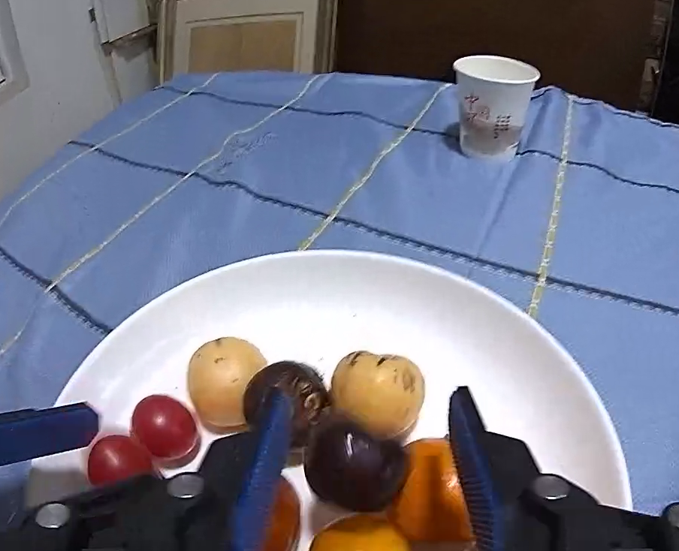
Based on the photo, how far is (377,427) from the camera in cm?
18.0

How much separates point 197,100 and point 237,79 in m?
0.076

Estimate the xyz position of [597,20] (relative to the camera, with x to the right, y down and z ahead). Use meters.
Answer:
(0.622, -0.636, 0.884)

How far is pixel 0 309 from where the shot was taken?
0.974 ft

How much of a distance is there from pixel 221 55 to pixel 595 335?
4.466 feet

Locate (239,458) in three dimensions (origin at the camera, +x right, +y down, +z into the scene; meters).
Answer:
(-0.020, 0.037, 0.087)

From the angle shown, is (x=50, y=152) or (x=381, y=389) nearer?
(x=381, y=389)

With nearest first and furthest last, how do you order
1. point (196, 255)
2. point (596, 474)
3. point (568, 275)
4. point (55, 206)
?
1. point (596, 474)
2. point (568, 275)
3. point (196, 255)
4. point (55, 206)

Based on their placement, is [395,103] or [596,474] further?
[395,103]

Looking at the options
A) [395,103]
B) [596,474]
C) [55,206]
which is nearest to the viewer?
[596,474]

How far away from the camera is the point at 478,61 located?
37.6 cm

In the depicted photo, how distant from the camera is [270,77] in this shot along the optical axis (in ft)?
1.903

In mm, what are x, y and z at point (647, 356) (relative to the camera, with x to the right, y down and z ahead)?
(180, 48, 226)

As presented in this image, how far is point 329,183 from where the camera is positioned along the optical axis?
37.8 cm

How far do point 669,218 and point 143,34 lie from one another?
161.1cm

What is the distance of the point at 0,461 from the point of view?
119 mm

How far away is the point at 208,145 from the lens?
0.447 m

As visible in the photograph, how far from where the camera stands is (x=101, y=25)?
3.884 ft

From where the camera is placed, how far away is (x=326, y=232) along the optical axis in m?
0.331

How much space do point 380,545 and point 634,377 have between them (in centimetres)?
17.8

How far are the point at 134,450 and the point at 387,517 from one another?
0.099 meters

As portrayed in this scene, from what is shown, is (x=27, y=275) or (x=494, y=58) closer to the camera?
(x=27, y=275)

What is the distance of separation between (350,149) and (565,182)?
7.72 inches
